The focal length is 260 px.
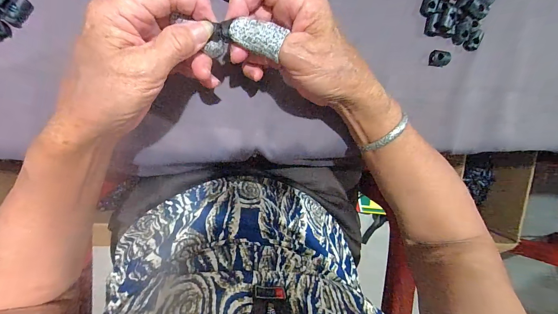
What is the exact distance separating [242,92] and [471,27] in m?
0.257

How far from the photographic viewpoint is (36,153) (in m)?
0.179

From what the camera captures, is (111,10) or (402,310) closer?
(111,10)

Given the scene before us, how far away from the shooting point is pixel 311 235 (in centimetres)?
30.6

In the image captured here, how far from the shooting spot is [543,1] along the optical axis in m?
0.300

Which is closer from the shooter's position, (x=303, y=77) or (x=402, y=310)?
(x=303, y=77)

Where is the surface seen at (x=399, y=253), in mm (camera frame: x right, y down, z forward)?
(157, 126, 342)

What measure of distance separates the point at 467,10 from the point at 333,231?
0.966 feet

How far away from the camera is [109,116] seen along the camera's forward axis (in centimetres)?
17.3

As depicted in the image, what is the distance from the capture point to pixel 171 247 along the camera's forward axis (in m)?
0.281

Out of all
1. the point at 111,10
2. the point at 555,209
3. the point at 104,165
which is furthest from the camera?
the point at 555,209

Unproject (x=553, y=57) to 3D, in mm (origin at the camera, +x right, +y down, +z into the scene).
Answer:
(330, -120, 316)

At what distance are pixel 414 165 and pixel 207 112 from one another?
8.39 inches

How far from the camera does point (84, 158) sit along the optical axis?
0.632 feet

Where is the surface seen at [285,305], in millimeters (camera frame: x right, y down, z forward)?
(6, 119, 211)

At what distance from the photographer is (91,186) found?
0.731 feet

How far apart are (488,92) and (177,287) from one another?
0.384 metres

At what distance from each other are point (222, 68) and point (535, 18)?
36.8 centimetres

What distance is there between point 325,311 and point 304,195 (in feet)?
0.545

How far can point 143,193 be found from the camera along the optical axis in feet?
1.100

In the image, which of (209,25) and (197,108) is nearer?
(209,25)

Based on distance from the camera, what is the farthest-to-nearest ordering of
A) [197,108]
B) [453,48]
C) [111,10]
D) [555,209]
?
[555,209] > [453,48] > [197,108] > [111,10]

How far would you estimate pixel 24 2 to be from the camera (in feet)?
0.803
